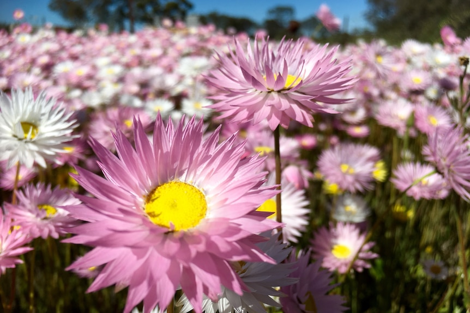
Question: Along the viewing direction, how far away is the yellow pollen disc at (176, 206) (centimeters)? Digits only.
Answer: 12.0

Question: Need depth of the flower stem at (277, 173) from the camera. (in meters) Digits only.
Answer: 0.147

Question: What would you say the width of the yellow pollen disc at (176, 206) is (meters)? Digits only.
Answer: 0.016

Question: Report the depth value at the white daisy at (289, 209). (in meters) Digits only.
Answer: 0.196

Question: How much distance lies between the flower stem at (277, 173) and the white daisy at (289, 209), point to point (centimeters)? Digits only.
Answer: 5.3

